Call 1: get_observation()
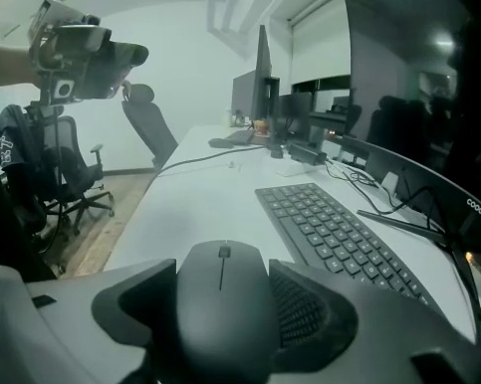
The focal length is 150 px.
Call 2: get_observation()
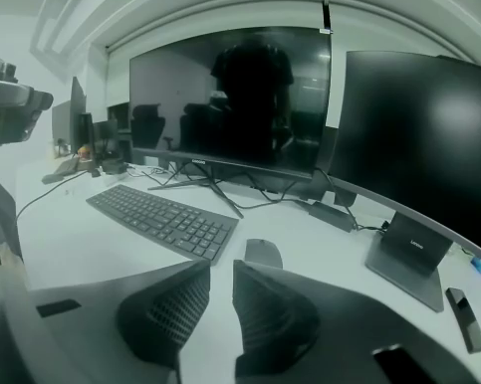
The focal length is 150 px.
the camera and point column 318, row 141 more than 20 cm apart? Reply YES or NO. YES
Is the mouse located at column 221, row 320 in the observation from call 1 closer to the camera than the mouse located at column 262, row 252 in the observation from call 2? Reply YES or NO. YES
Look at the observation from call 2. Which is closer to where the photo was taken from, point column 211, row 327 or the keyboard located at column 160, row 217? Point column 211, row 327
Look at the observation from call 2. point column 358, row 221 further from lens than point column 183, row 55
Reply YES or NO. YES
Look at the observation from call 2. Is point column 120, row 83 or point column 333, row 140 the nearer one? Point column 333, row 140
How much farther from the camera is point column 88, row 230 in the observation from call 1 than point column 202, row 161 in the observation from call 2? 56.9 cm
